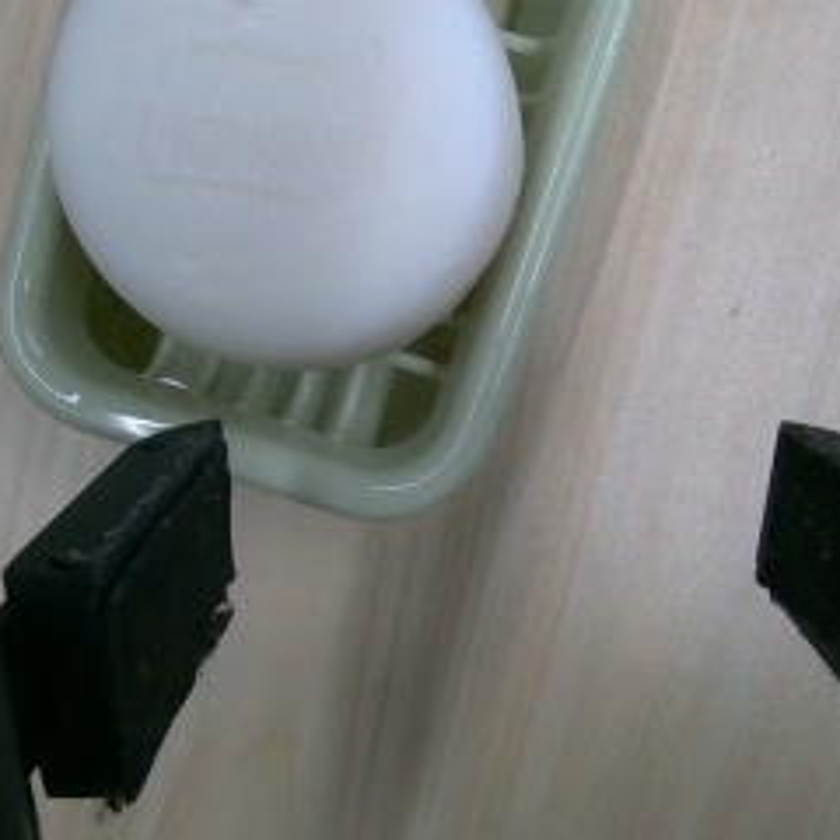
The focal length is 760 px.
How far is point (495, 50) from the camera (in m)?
0.10
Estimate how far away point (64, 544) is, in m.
0.07
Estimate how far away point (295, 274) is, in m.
0.10
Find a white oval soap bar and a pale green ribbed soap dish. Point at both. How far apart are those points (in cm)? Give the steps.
White oval soap bar: at (288, 134), depth ≈ 9.8 cm
Pale green ribbed soap dish: at (397, 404), depth ≈ 14.8 cm
Gap in the image plane ≈ 3.6 cm
Depth gap = 14.8 - 9.8 = 5.0 cm
Distance = sqrt(gap in the image plane^2 + depth gap^2) = sqrt(3.6^2 + 5.0^2) = 6.2 cm
